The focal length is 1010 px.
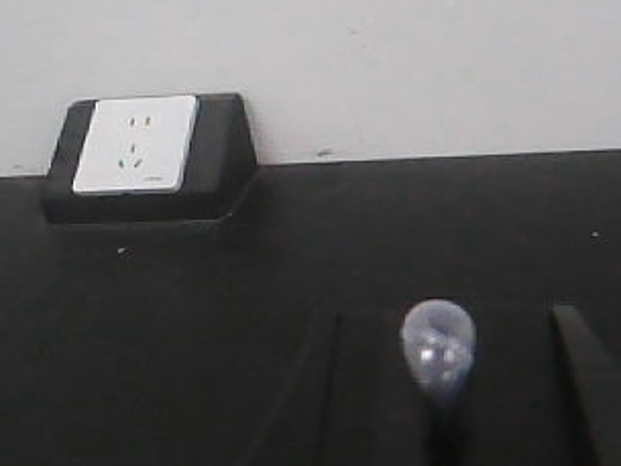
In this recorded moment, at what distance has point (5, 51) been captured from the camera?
84.6 cm

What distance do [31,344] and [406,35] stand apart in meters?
0.337

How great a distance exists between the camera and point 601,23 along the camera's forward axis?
709 millimetres

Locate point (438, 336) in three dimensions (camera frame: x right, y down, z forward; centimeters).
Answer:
(1.4, 1.1, 10.7)

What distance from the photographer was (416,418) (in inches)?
3.95

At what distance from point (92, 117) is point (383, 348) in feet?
2.460

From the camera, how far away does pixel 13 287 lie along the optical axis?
0.745 meters

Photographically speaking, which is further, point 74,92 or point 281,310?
point 74,92

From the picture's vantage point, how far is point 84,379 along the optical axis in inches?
25.05

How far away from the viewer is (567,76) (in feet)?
2.419

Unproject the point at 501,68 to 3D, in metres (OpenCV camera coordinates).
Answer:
(0.145, -0.125, 0.747)

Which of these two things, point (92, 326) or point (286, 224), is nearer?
point (92, 326)

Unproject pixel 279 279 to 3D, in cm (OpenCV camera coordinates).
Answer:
(-2.0, 3.1, 69.0)

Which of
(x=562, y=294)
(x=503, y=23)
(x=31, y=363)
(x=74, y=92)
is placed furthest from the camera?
(x=74, y=92)

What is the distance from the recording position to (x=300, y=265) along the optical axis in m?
0.700

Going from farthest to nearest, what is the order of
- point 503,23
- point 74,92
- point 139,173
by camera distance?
1. point 74,92
2. point 139,173
3. point 503,23

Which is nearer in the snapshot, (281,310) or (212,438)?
(212,438)

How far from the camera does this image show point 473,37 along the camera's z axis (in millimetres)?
741

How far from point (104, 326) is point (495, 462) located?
0.605 meters

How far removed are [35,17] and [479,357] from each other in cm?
77.4

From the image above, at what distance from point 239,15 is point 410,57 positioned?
137 mm

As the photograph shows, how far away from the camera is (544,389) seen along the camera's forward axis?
10.4 centimetres

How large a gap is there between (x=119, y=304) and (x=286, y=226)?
0.423 ft
